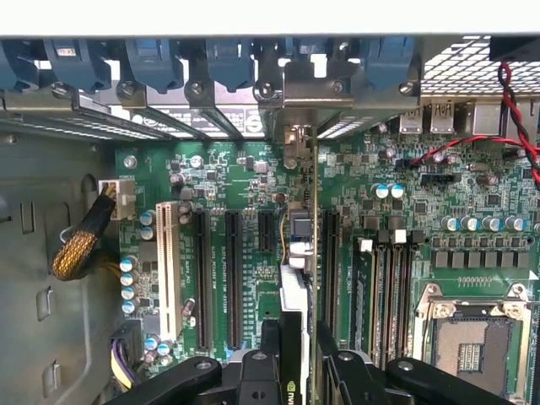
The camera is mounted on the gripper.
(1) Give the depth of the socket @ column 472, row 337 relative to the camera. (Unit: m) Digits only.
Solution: 0.216
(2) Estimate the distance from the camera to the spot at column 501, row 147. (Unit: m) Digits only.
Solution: 0.201
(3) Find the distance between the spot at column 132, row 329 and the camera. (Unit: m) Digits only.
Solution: 0.210
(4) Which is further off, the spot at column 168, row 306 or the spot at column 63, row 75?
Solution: spot at column 168, row 306
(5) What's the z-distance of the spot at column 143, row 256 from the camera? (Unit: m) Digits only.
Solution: 0.211
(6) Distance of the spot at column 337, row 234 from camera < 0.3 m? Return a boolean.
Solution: true
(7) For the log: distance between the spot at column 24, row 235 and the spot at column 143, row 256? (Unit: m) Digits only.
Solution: 0.075
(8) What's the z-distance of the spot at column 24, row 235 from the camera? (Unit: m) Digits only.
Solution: 0.143
